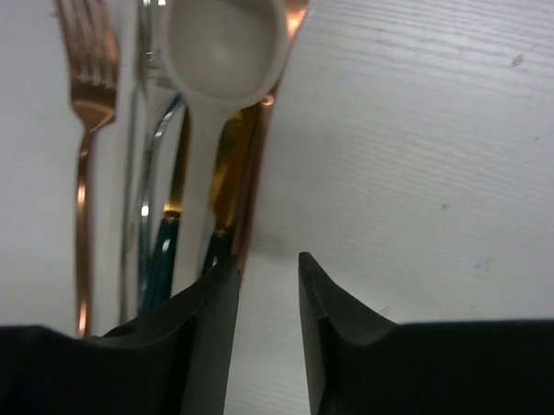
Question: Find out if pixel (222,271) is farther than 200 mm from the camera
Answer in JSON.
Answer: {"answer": false}

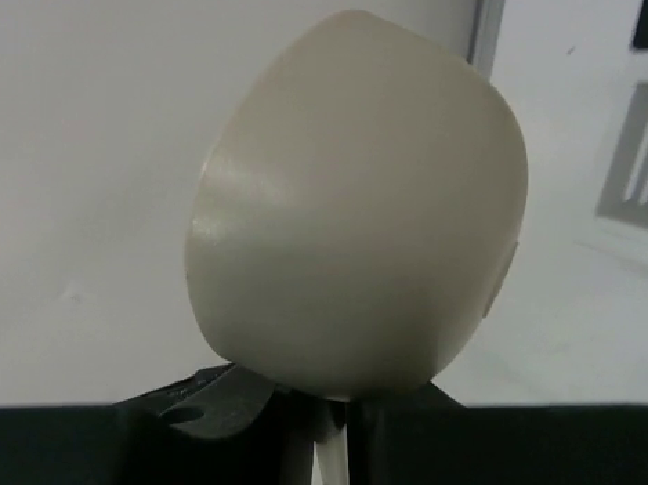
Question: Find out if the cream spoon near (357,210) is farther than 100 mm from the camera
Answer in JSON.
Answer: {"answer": false}

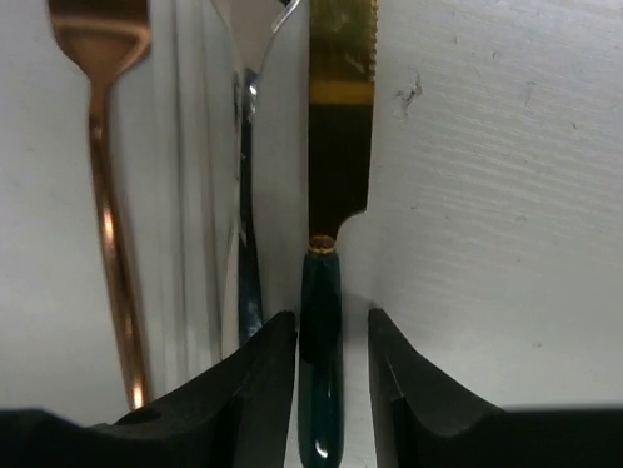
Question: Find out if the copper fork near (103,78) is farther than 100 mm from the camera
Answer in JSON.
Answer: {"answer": true}

